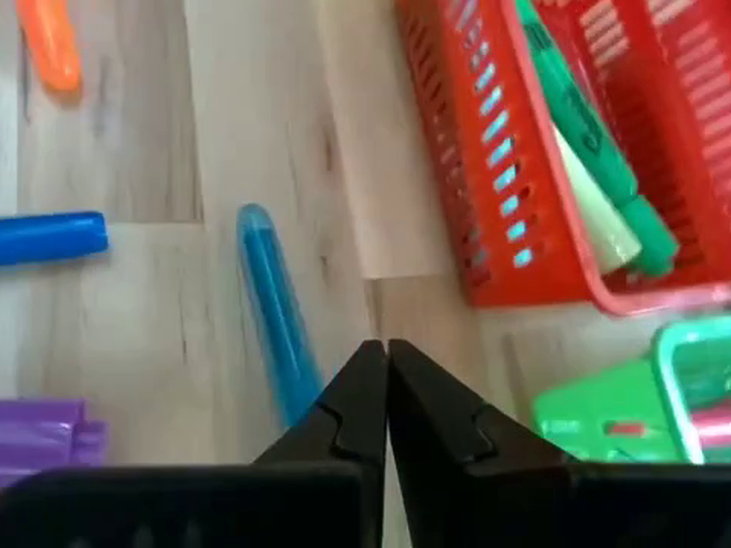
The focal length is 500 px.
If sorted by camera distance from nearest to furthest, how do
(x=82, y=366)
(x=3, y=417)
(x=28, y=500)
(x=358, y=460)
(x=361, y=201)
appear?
(x=28, y=500)
(x=358, y=460)
(x=3, y=417)
(x=82, y=366)
(x=361, y=201)

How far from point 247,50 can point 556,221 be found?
0.110m

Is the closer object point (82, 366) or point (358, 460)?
point (358, 460)

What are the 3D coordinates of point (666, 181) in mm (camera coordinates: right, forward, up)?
(114, 191, 35)

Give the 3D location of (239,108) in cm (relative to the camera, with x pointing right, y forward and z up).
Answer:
(-3.9, 14.9, 5.1)

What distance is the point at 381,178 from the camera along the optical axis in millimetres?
162

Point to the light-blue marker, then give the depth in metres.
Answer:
[274,311], 0.128 metres

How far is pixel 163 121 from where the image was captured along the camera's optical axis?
0.138 metres

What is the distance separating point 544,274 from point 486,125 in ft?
0.145

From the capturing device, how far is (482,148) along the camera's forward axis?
5.38 inches

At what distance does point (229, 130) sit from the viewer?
0.145 meters

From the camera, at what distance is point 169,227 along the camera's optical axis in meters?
0.129

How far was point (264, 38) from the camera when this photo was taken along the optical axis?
16.0cm

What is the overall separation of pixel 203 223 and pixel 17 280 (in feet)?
0.151

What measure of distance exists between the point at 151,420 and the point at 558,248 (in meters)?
0.102

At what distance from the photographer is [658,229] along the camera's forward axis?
17.7cm

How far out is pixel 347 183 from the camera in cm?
15.6

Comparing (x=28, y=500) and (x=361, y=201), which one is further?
(x=361, y=201)

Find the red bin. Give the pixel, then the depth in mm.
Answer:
(556,172), 109 mm
